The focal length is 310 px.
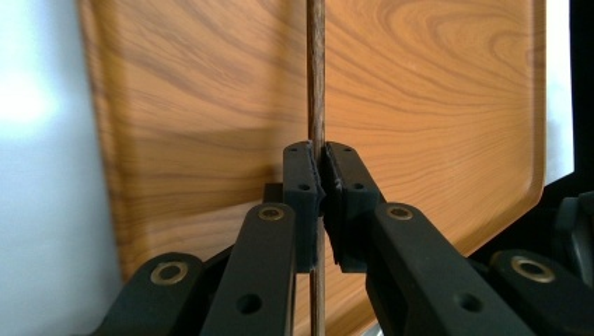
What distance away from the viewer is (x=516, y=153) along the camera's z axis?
0.947 feet

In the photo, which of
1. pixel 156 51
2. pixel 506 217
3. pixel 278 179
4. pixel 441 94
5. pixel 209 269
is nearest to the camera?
pixel 209 269

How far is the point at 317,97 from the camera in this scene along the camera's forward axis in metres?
0.102

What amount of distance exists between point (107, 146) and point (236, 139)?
0.038 m

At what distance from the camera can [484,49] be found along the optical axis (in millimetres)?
230

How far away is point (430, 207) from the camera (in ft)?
0.618

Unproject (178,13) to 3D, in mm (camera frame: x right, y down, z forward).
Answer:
(-36, -47, 91)

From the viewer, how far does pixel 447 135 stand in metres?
0.198

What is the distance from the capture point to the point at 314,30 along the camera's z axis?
100mm

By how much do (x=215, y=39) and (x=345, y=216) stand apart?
6.9 cm

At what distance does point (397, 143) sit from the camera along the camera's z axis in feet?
0.534

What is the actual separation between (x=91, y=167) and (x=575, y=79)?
0.593m

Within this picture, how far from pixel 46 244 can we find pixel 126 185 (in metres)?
0.023

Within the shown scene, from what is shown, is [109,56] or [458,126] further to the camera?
[458,126]

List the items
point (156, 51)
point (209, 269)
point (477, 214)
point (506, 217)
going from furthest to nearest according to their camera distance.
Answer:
point (506, 217), point (477, 214), point (156, 51), point (209, 269)

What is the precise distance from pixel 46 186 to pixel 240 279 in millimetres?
58

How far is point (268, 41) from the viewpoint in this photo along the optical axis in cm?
11.1

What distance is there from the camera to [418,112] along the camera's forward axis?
175mm

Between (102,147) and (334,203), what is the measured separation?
0.209 ft

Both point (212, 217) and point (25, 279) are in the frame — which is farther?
point (212, 217)

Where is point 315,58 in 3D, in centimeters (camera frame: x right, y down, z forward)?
(0.6, -3.7, 10.1)

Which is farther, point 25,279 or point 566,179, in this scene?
point 566,179

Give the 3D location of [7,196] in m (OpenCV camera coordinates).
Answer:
(-0.067, 0.007, 0.070)
